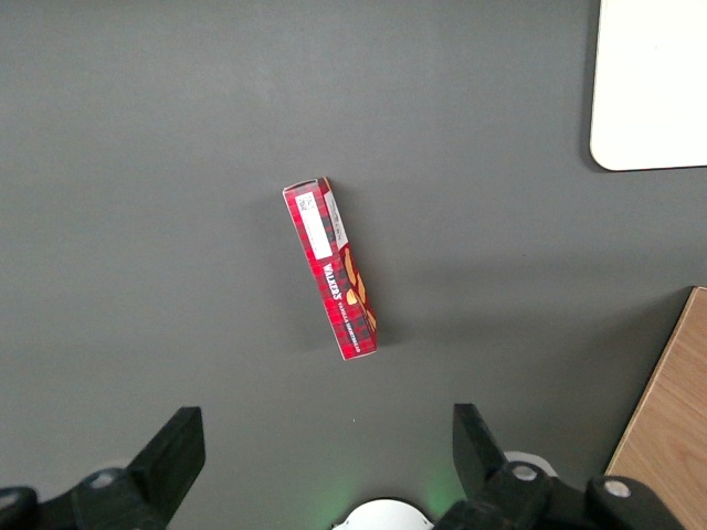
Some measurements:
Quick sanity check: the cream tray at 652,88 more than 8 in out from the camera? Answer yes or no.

yes

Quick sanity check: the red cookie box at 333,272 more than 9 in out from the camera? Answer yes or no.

yes

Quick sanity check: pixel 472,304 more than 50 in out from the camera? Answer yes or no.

no

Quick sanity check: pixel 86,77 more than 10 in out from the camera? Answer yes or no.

yes

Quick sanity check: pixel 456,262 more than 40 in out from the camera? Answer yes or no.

no

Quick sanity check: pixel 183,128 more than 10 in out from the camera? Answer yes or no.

yes

